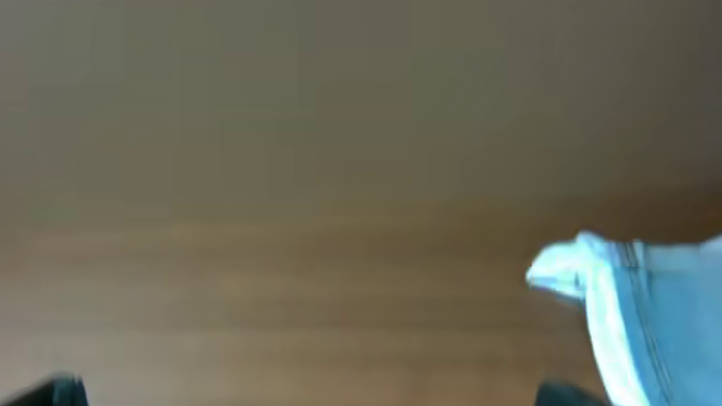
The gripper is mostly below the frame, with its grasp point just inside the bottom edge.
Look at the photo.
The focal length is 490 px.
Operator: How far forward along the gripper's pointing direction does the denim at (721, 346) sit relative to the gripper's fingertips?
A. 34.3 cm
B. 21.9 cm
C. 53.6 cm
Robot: B. 21.9 cm
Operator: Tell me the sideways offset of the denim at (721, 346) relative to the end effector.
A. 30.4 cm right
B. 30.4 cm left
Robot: A. 30.4 cm right
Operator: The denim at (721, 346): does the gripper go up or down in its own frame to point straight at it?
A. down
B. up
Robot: A. down
